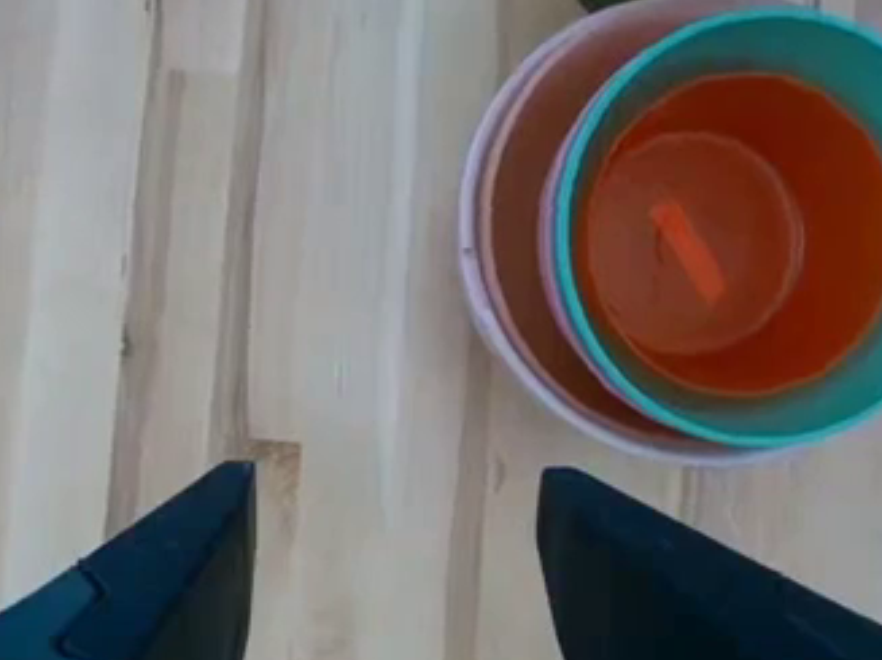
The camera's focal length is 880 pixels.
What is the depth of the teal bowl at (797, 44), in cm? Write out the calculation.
True size ≈ 15.2 cm
Opposite edges: (767, 9), (767, 445)
Size in the image = 445 - 9 = 436 px
Distance = focal length * true size / size in the image = 880 * 15.2 / 436 = 30.7 cm
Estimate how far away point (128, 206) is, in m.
0.410
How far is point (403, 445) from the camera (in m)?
0.408
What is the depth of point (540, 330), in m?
0.327
